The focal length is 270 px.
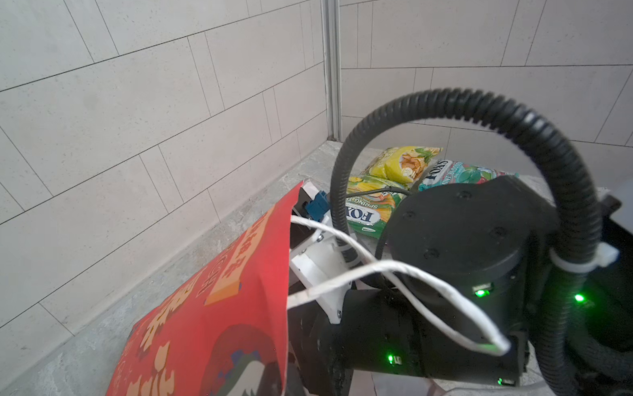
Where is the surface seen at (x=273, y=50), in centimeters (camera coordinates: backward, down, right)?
(-63.6, -31.3, -10.5)

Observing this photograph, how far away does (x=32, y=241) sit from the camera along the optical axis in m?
0.334

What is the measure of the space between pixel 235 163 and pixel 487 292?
573mm

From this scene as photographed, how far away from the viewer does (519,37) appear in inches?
23.21

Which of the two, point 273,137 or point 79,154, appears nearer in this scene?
point 79,154

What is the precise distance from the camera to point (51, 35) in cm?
31.9

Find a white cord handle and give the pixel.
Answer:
(406, 273)

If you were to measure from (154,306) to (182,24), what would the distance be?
17.82 inches

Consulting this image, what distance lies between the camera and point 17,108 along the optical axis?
0.302 m

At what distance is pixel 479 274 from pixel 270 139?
632 mm

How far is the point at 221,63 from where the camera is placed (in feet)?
1.749

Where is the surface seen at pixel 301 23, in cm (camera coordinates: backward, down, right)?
(-69.0, -39.3, -4.5)

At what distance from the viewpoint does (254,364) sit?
82 millimetres

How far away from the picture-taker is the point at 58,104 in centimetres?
33.5

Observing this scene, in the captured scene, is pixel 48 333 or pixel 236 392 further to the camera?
pixel 48 333

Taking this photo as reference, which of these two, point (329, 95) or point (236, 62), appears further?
point (329, 95)

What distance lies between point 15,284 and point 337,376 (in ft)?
1.568

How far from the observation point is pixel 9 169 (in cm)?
30.3
